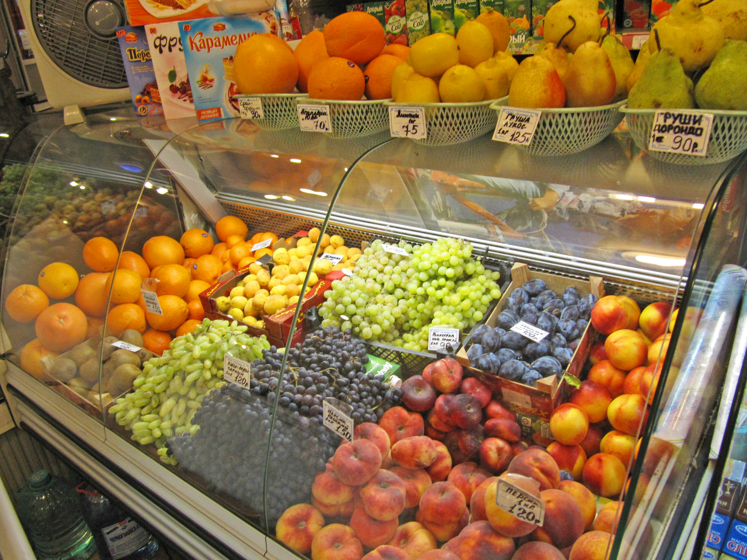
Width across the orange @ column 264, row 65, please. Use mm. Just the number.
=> 95
